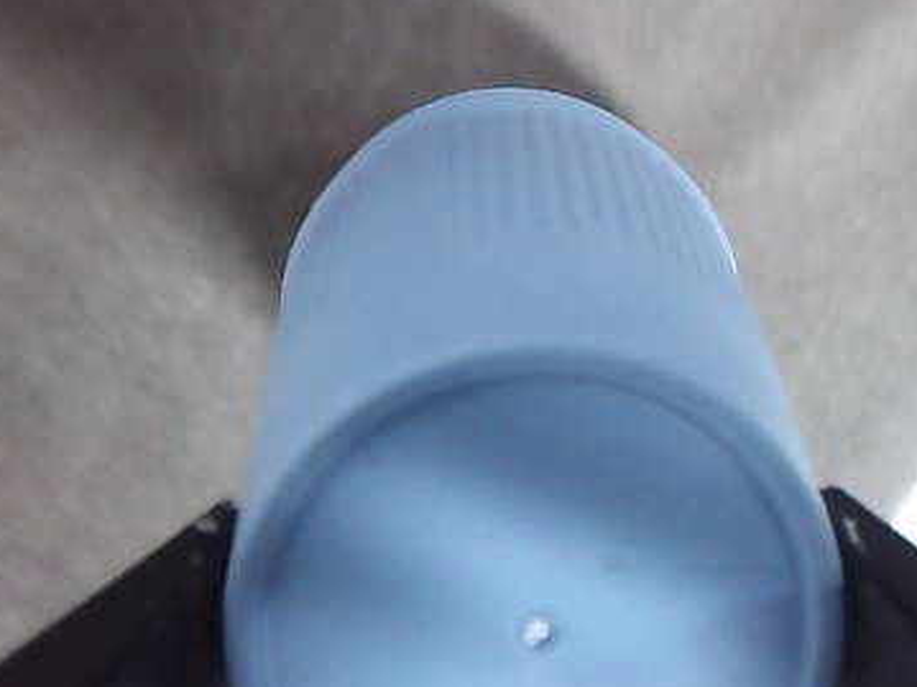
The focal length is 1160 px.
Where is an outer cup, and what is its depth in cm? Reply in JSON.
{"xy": [532, 603], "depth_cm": 10.4}
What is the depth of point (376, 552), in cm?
10.2
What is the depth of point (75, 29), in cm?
23.3
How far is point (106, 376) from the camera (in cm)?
24.7
